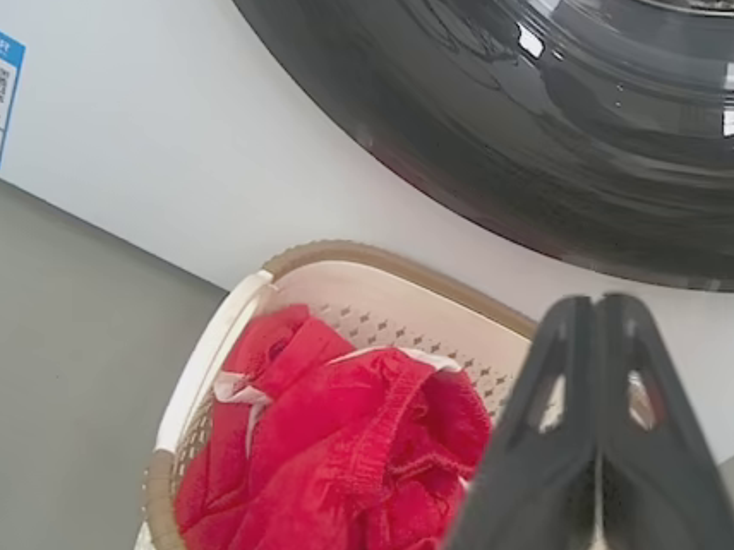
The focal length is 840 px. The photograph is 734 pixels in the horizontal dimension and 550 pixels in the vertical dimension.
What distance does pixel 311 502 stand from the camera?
1.528 feet

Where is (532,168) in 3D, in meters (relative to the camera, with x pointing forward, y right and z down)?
(0.455, 0.090, -0.059)

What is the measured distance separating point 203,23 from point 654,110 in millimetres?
239

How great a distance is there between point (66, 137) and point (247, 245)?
4.73 inches

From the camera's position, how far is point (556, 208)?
0.461m

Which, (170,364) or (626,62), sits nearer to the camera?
(626,62)

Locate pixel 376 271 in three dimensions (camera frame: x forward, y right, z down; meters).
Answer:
(0.518, 0.007, -0.002)

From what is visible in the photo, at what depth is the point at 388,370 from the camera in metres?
0.488

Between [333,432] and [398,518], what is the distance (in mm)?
63

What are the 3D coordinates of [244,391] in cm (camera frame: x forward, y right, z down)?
(51.3, -6.6, 6.6)

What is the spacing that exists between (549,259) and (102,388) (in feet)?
0.930

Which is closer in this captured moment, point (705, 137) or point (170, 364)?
point (705, 137)

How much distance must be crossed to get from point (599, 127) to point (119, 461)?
1.126ft

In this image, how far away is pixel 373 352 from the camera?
0.496 meters

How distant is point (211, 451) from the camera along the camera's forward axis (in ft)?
1.683

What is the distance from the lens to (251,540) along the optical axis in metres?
0.487

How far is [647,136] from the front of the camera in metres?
0.436

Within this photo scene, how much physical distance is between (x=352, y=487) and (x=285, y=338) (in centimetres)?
11.3

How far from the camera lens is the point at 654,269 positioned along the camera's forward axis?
0.451 meters

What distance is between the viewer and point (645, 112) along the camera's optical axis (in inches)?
17.09
